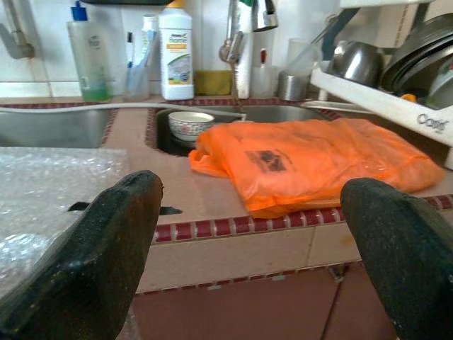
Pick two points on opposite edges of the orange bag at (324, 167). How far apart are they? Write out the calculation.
Real size ≈ 31.4 cm
Edges: (195, 172), (435, 163)
Size in pixels = √((435 − 195)² + (172 − 163)²) = 240 px
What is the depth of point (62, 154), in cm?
35.0
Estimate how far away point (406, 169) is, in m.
0.346
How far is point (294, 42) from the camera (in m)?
0.717
